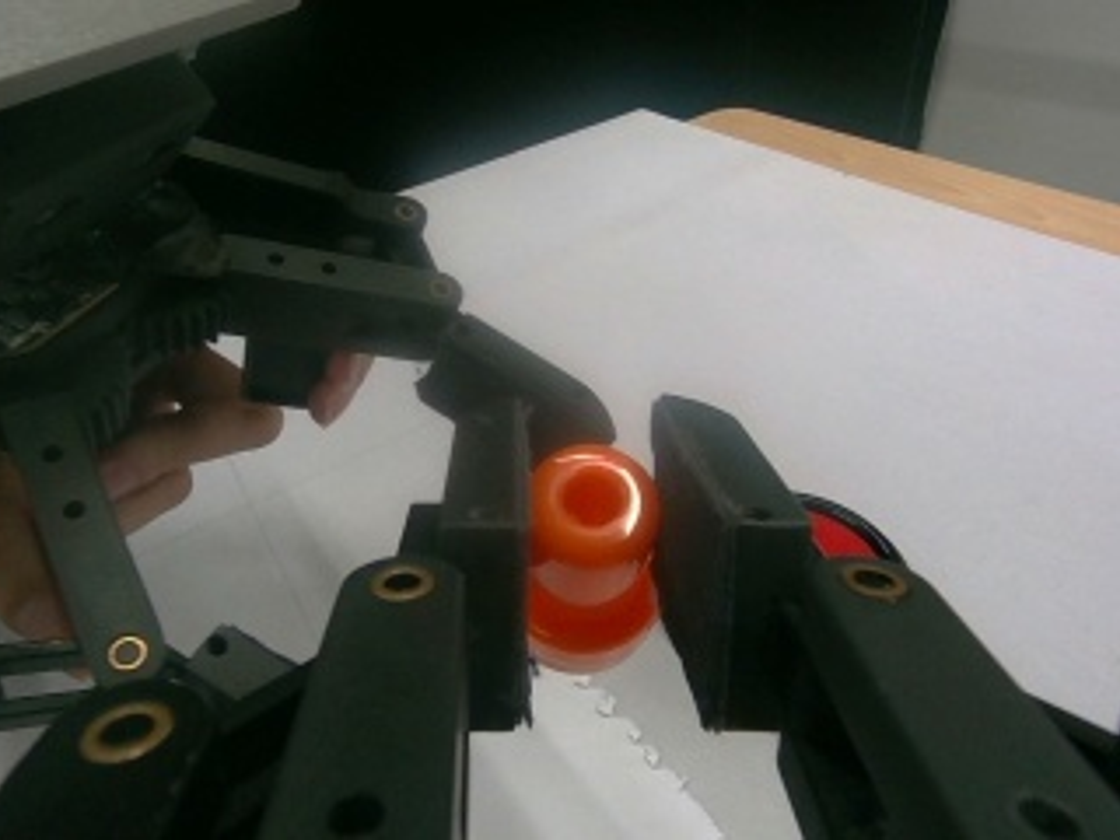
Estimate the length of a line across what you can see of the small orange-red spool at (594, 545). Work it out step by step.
True span ≈ 2.9 cm
Edges: (590, 671), (598, 447)
Span in the image = sqrt((598 - 590)^2 + (671 - 447)^2) = 224 px
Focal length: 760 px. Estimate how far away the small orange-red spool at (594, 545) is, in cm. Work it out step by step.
Depth = focal length * true span / span in the image = 760 * 2.9 / 224 = 9.8 cm
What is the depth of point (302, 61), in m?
0.57
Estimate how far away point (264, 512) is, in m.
0.29
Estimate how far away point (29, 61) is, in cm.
8.1
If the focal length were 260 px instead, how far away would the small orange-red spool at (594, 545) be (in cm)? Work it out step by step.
Depth = focal length * true span / span in the image = 260 * 2.9 / 224 = 3.4 cm
